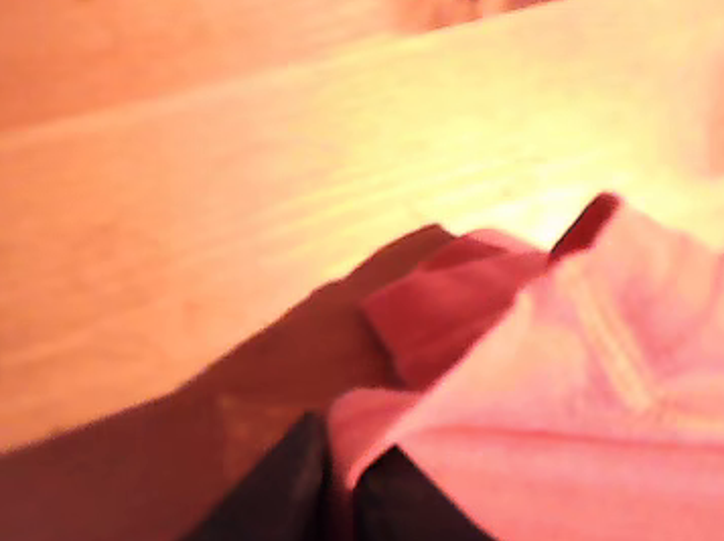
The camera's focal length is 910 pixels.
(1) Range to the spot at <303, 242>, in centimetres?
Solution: The spot at <303, 242> sits about 20.1 cm away.
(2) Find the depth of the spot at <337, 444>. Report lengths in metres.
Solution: Estimated at 0.117 m.
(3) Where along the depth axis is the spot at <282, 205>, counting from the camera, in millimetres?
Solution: Approximately 201 mm.
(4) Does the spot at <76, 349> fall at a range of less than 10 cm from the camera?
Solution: no
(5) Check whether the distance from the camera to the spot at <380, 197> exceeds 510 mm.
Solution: no
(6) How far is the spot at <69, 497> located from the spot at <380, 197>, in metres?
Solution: They're about 0.093 m apart.
